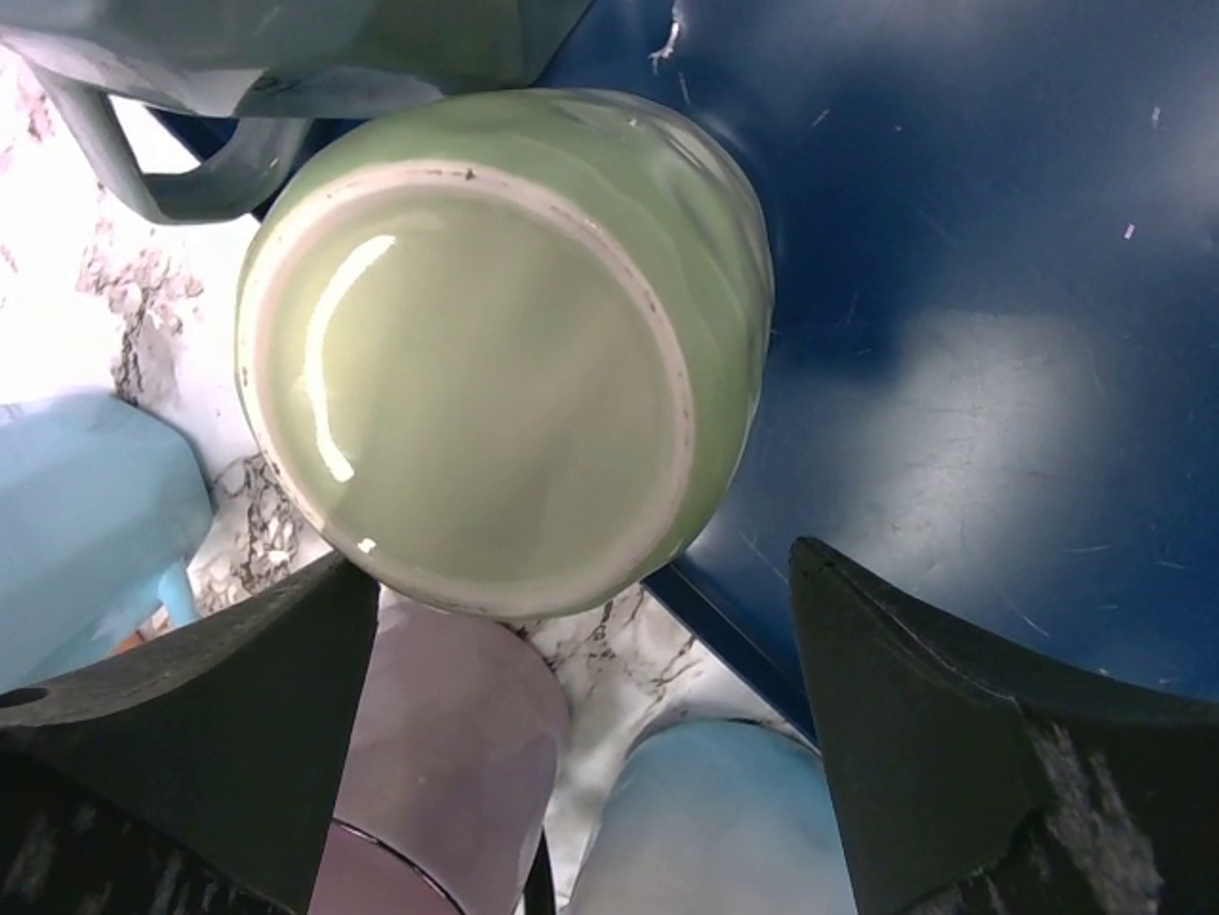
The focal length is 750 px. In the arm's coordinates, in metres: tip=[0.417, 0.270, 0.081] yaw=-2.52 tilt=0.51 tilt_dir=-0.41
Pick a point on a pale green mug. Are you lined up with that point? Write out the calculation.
Pale green mug: pixel (505, 294)
Where the gripper would land: (655, 440)
Gap right in the image ≈ 0.004 m
Gap up in the image ≈ 0.060 m
Image right, in the arm's axes = (cos(yaw), sin(yaw)) = (cos(-2.52), sin(-2.52)) = (-0.813, -0.582)
Image up, in the arm's axes = (-sin(yaw), cos(yaw)) = (0.582, -0.813)
Move = gap right × image right + gap up × image up = 0.004 × (-0.813, -0.582) + 0.060 × (0.582, -0.813) = (0.032, -0.051) m
New position = tip + move = (0.417, 0.270) + (0.032, -0.051) = (0.449, 0.219) m
Distance to move = √(0.032² + (-0.051)²) = 0.060 m
Lined up (within 0.02 m)? 0.060 ≥ 0.02, so no
